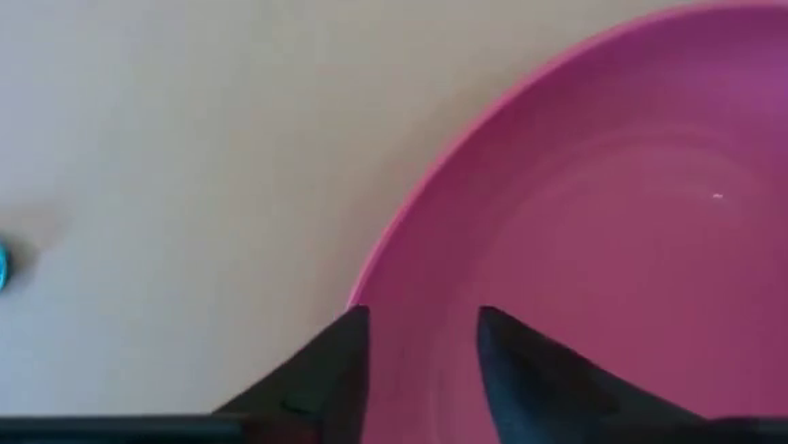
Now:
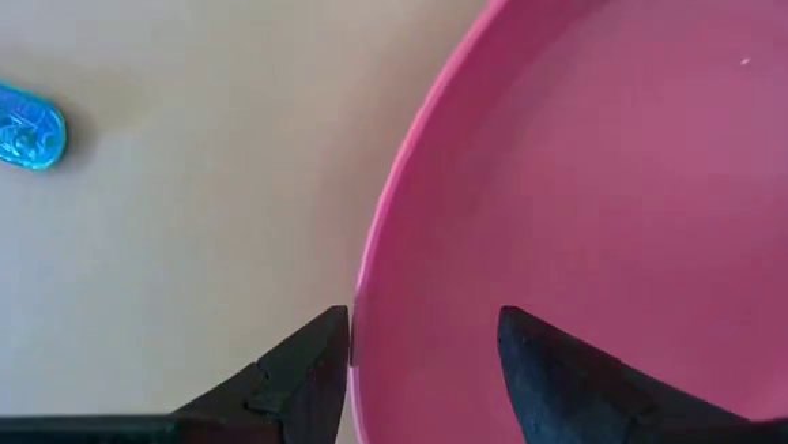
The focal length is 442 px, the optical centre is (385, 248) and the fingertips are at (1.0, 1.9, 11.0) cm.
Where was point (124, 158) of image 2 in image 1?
[61, 274]
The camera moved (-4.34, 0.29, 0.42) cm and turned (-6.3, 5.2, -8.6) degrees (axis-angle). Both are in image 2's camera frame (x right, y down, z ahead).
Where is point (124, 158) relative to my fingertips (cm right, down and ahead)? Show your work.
Same point in image 1: (61, 274)
Lens distortion: small
With the camera's turn undone = (61, 274) rotated by (6.3, -5.2, 8.6) degrees = (-4, 170)
Parallax in x = -4 - 124 = -128 px
Pixels from centre = -4 - 385 = -389 px
Depth = (focal length * move right - pixels from centre * move ahead) / parallax = (442 * (-4.34) - (-389) * 0.42) / (-128) = (-1918.28 - (-163.38)) / (-128) = -1754.9 / (-128) = 13.7 cm
Right of the camera = (x - centre x) * depth / focal length = (124 - 385) * 13.7 / 442 = -8.1 cm
Down from the camera = (y - centre y) * depth / focal length = (158 - 248) * 13.7 / 442 = -2.8 cm
From the fingertips = (right, down, depth) - fingertips = (-8.1, -2.8, 13.7) - (1.0, 1.9, 11.0) = (-9.1, -4.7, 2.7) cm
Would the fingertips close on that exact spot? no
